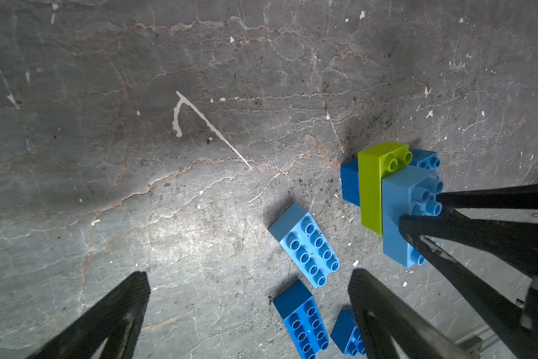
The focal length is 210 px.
**Considering the small blue brick at pixel 296,303 and the blue square studded brick at pixel 296,232, which is closer to the gripper's fingertip position?**
the blue square studded brick

**I need the lime-green brick at pixel 387,157 lined up with the gripper without moving the gripper. Should I move it left or right, as it appears in the image?**
left

**With respect to the image's vertical axis, is the blue square studded brick at pixel 296,232 displaced down or up from the lime-green brick at pixel 387,157?**
down

